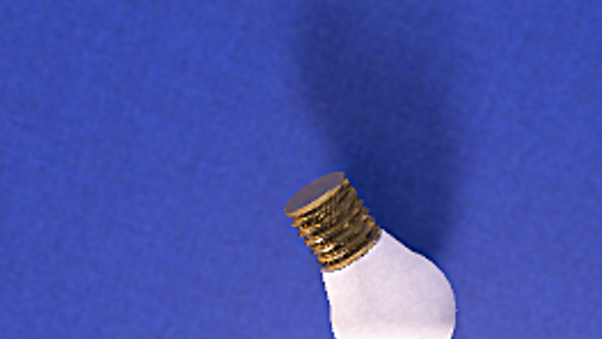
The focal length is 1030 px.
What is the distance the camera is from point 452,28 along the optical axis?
23.2cm

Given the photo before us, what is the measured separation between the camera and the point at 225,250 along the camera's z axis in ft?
0.862

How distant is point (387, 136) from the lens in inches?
9.61

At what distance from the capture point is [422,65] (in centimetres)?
23.6

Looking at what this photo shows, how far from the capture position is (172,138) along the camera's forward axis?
254mm

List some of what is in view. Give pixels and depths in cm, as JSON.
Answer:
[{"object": "bulb", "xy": [374, 282], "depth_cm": 23.1}]
